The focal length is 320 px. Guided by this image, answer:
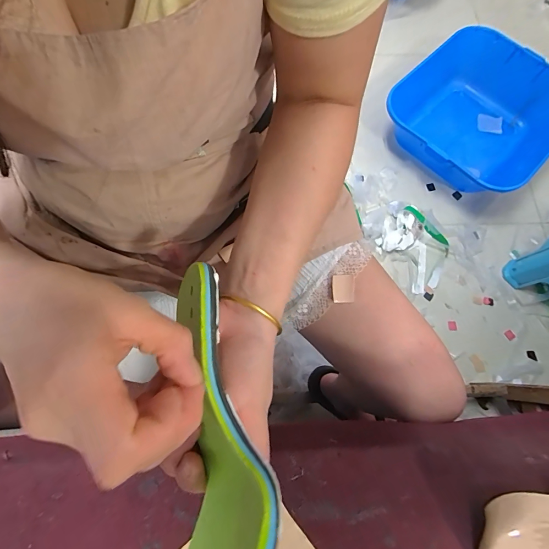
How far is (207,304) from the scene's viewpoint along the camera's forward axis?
0.196 m

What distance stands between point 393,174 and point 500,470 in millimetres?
1050

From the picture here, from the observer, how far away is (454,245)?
3.501 feet

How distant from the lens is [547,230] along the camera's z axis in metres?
1.080

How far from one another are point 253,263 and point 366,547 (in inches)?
9.16

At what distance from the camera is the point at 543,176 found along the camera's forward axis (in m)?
1.124

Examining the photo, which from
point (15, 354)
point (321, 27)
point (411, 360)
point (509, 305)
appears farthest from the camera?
point (509, 305)

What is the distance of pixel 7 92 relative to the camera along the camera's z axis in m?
0.148

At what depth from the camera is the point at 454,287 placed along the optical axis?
3.382 ft

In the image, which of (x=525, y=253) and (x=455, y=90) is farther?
(x=455, y=90)

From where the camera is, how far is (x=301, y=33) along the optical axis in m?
0.187

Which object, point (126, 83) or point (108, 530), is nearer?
point (126, 83)

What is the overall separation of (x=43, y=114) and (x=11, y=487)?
0.900 feet

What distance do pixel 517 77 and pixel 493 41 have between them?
0.567 feet

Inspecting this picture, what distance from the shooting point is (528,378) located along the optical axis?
93.2 centimetres

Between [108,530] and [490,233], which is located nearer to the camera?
[108,530]

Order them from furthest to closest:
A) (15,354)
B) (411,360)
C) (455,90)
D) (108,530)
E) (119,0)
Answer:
(455,90), (411,360), (108,530), (119,0), (15,354)

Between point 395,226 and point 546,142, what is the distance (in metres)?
0.542

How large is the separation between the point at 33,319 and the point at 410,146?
1209 mm

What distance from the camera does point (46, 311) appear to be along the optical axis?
0.452ft

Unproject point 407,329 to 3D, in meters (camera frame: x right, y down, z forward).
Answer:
(0.138, 0.057, 0.327)

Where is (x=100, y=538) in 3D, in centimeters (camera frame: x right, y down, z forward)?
(-13.1, 19.9, 23.8)

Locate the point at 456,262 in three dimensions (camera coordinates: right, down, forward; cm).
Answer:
(60.6, -4.1, 105.2)
